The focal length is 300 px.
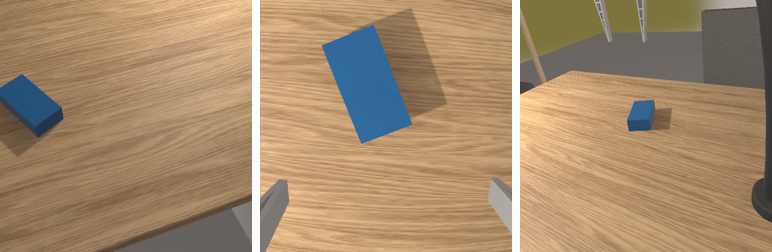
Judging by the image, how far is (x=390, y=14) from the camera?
311 mm

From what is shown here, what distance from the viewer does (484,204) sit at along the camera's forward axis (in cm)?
36.9

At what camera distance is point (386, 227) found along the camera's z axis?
37.0cm

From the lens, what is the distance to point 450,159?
1.155ft

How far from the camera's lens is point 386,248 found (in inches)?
14.87

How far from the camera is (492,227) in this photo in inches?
14.90

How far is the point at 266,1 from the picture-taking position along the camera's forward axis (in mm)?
301

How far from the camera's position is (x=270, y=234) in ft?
0.313

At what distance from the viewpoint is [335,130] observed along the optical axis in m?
0.338
